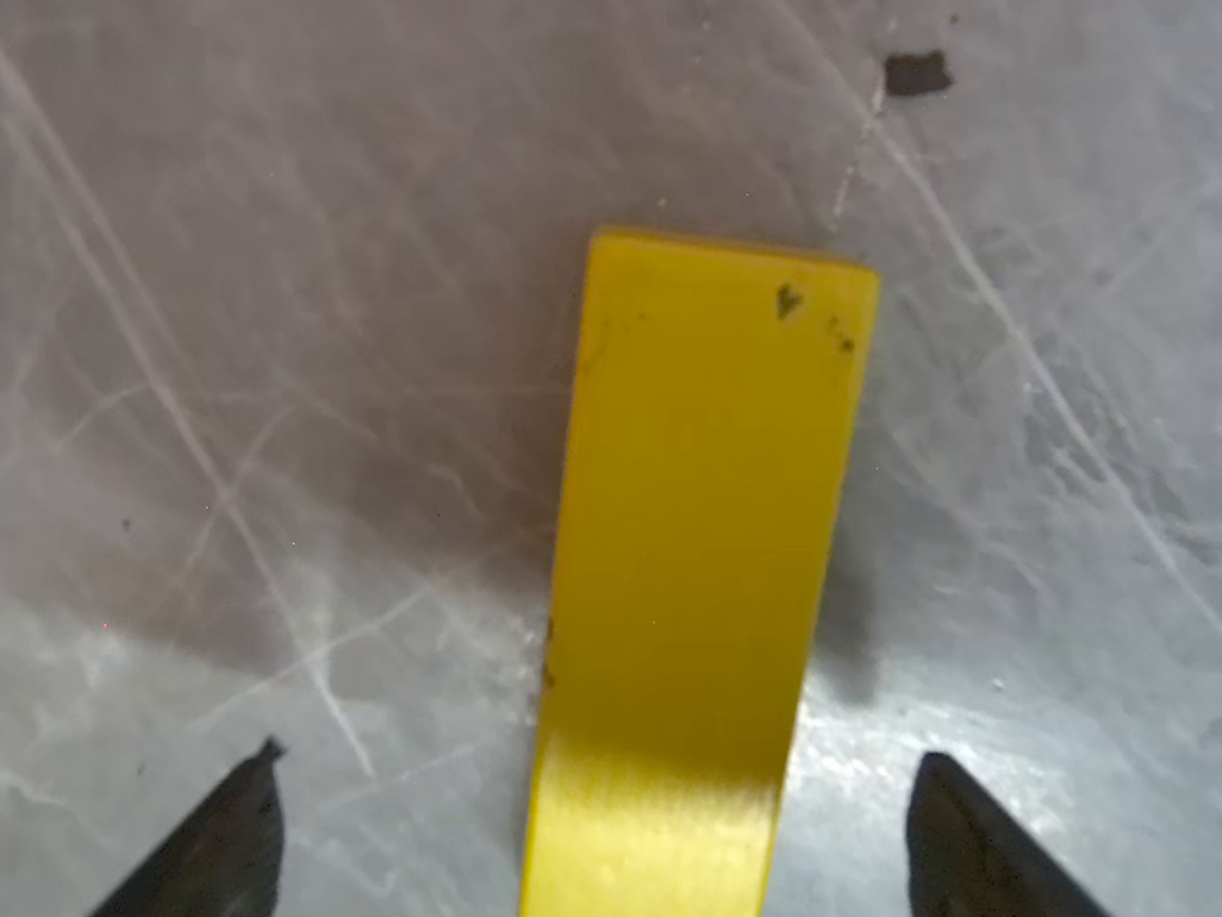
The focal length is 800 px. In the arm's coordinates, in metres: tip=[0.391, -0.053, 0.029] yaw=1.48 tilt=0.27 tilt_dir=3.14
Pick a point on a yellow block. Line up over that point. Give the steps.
Yellow block: at (700, 587)
Spot straight below the gripper: (600, 799)
Gap right in the picture ≈ 0.011 m
Gap up in the picture ≈ 0.027 m
Picture right, in the arm's axes = (cos(yaw), sin(yaw)) = (cos(1.48), sin(1.48)) = (0.091, 0.996)
Picture up, in the arm's axes = (-sin(yaw), cos(yaw)) = (-0.996, 0.091)
Move = gap right × picture right + gap up × picture up = 0.011 × (0.091, 0.996) + 0.027 × (-0.996, 0.091) = (-0.026, 0.013) m
Goal = tip + move = (0.391, -0.053) + (-0.026, 0.013) = (0.365, -0.040) m
Length of the move = √((-0.026)² + 0.013²) = 0.029 m
Already lined up (within 0.02 m)? 0.029 ≥ 0.02, so no
